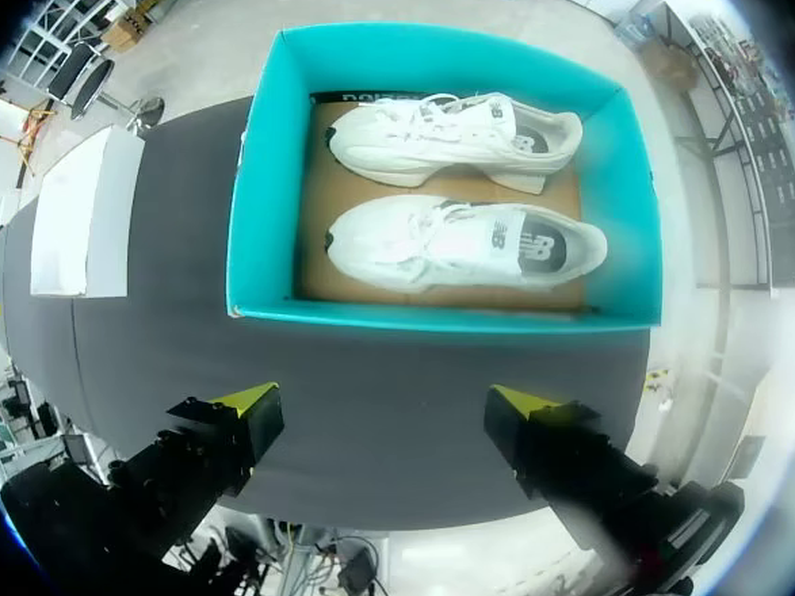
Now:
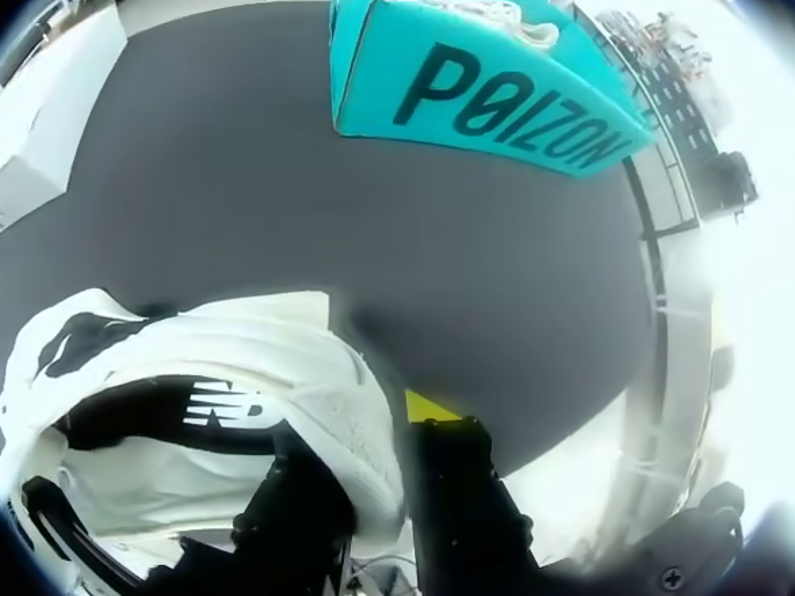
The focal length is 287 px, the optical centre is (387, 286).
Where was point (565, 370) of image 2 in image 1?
[468, 488]
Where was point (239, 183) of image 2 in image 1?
[231, 333]
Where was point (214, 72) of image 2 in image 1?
[208, 215]
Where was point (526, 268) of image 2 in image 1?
[442, 419]
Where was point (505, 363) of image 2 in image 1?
[403, 474]
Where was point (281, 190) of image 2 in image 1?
[255, 344]
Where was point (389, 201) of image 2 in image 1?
[325, 362]
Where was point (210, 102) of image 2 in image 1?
[207, 253]
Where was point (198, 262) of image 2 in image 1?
[214, 376]
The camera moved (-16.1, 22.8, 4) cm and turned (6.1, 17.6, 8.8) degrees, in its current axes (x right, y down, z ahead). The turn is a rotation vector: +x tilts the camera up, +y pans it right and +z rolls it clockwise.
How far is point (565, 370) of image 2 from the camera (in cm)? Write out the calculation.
Same point in image 1: (468, 488)
Lens distortion: too large to triangulate
Estimated depth ≈ 30.6 cm
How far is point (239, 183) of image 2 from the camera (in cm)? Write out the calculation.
Same point in image 1: (231, 333)
Lens distortion: too large to triangulate
Estimated depth ≈ 21.8 cm
